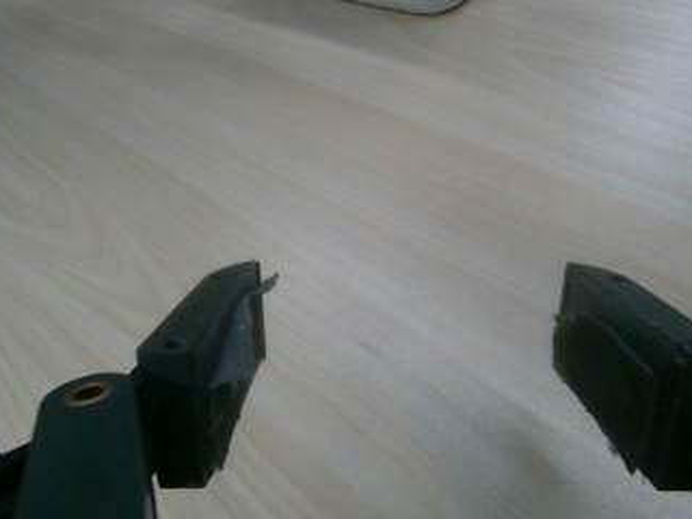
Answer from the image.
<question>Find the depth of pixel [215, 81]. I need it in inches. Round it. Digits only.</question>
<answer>10</answer>
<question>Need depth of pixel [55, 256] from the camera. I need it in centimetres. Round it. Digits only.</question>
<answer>20</answer>
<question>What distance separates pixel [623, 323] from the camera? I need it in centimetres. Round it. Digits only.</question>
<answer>8</answer>
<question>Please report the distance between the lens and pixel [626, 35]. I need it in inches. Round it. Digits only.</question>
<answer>9</answer>
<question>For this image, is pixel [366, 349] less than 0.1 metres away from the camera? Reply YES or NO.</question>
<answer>NO</answer>
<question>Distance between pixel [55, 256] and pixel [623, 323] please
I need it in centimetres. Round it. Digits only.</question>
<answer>21</answer>
